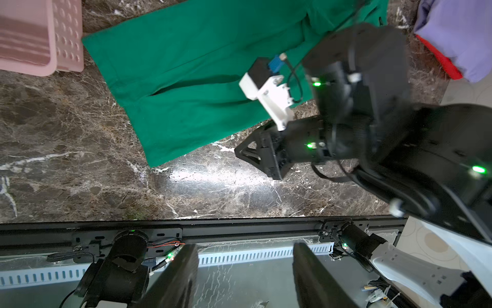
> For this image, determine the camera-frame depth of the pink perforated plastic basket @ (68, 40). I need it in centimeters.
22.9 centimeters
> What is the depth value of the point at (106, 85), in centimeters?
29.0 centimeters
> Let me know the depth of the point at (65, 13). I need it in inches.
8.5 inches
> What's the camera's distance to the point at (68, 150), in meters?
0.296 meters
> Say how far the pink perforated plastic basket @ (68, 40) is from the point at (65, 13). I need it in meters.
0.029 meters
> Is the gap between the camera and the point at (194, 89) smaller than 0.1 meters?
nope
